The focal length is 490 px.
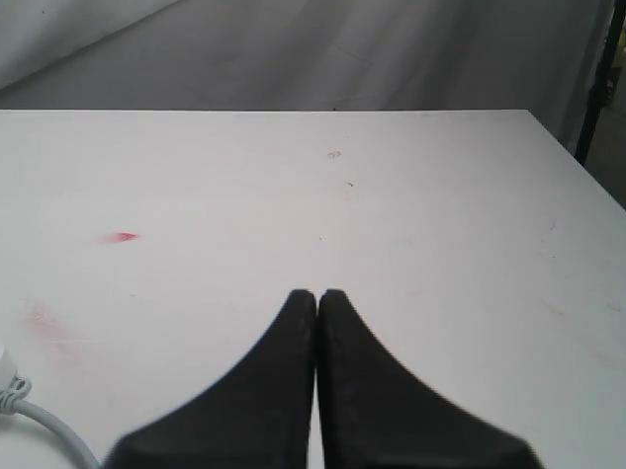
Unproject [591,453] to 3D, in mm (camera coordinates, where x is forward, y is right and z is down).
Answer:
(282, 157, 123)

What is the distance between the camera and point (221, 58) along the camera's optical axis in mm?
880

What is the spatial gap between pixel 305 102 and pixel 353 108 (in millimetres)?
97

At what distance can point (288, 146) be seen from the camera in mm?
580

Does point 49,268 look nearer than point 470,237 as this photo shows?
Yes

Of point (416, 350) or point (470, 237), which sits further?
point (470, 237)

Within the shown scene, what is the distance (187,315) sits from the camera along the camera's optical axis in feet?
1.18

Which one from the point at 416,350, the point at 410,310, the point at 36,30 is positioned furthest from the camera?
the point at 36,30

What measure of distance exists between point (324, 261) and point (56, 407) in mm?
215

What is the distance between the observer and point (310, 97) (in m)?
0.94

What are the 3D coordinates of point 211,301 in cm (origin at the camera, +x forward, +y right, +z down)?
(37.2, -7.7, 5.1)

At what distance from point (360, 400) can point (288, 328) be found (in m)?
0.03

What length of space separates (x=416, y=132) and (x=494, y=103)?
43.9 cm

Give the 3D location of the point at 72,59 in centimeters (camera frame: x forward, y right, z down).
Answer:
(85.6, -42.5, -31.0)

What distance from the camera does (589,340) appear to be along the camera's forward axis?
35.0cm

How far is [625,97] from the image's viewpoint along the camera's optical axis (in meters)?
1.06

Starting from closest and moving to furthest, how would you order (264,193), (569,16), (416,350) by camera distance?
(416,350)
(264,193)
(569,16)

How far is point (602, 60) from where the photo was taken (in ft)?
2.89

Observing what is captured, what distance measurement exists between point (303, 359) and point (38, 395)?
0.942ft

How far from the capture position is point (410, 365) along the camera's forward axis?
0.33 m

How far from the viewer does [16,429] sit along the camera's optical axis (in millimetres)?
286

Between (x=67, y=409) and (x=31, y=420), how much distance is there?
0.02 meters
